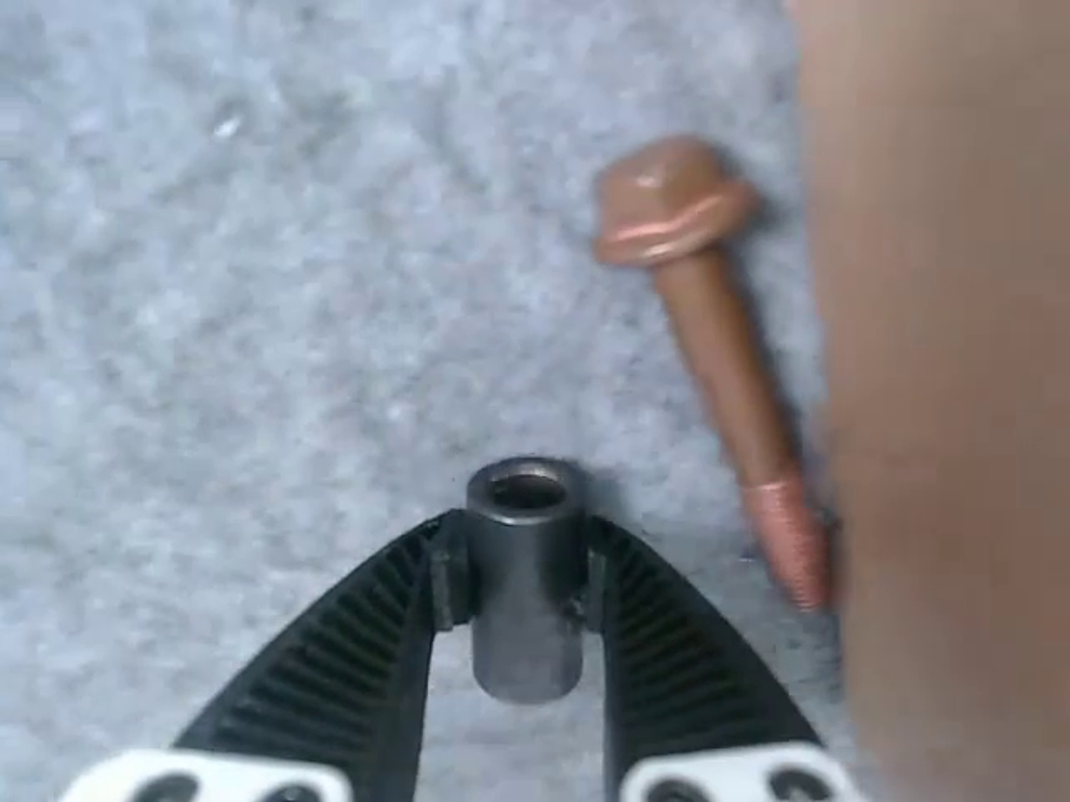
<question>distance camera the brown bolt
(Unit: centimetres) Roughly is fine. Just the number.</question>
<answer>8</answer>
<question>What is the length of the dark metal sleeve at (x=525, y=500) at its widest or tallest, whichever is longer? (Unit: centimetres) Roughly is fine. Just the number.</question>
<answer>4</answer>
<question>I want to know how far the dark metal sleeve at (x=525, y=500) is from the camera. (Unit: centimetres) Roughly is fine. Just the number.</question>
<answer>11</answer>
